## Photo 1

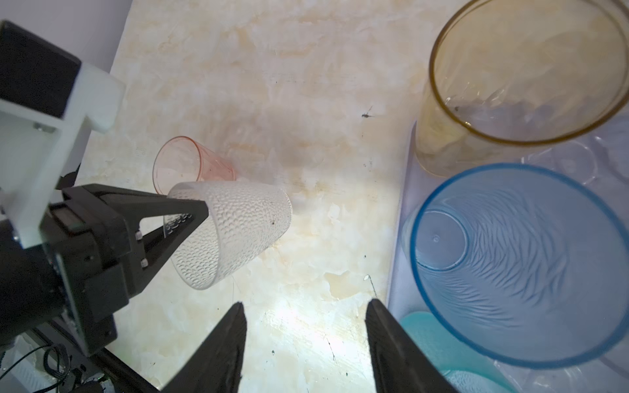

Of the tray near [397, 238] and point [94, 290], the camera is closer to point [94, 290].
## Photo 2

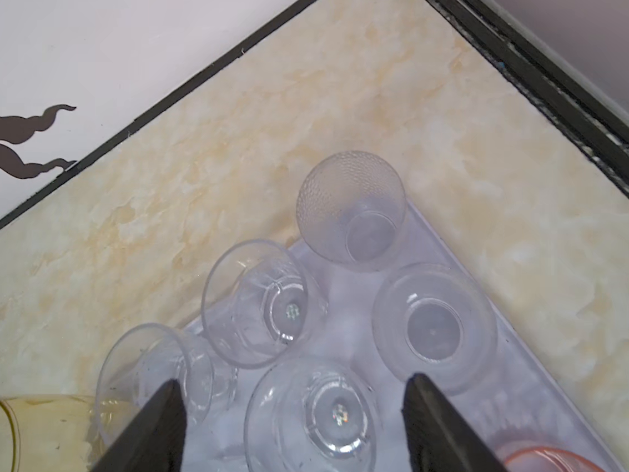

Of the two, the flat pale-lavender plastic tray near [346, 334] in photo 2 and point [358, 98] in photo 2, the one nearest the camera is the flat pale-lavender plastic tray near [346, 334] in photo 2.
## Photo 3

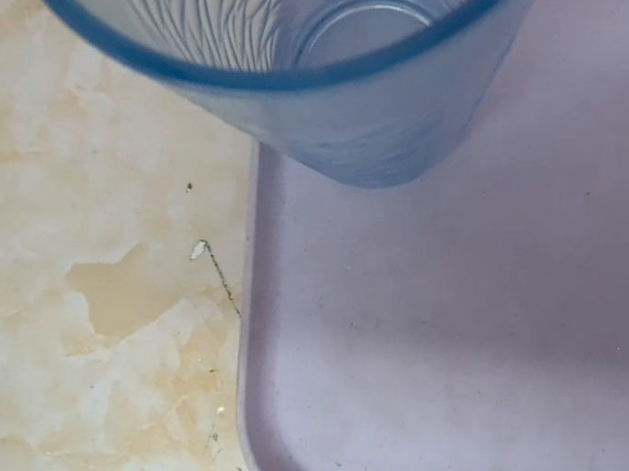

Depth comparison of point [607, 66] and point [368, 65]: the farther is point [607, 66].
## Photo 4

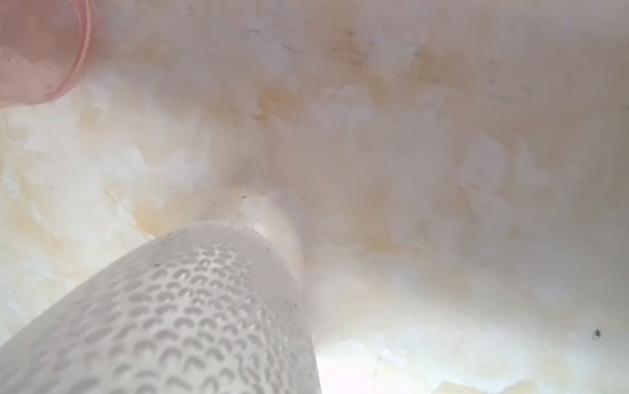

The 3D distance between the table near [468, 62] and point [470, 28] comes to 1.0 cm.
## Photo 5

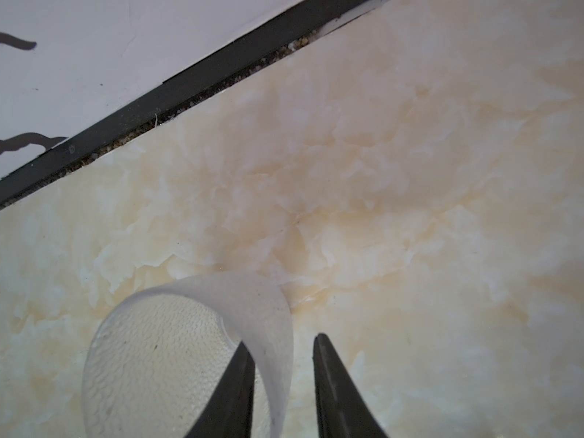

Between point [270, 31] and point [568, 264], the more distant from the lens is point [270, 31].
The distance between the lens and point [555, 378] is 12.8 cm.
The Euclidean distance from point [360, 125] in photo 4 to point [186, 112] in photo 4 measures 6.5 cm.
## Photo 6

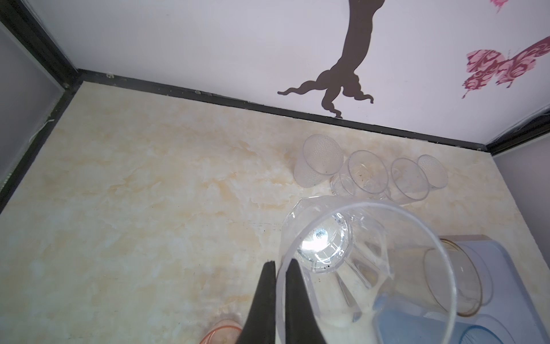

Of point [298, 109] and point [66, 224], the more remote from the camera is point [298, 109].
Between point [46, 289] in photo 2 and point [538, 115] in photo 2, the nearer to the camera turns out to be point [538, 115] in photo 2.
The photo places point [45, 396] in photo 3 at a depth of 23.0 cm.
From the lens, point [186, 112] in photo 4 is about 17.4 cm away.
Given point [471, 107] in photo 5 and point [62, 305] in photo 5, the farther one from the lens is point [62, 305] in photo 5.
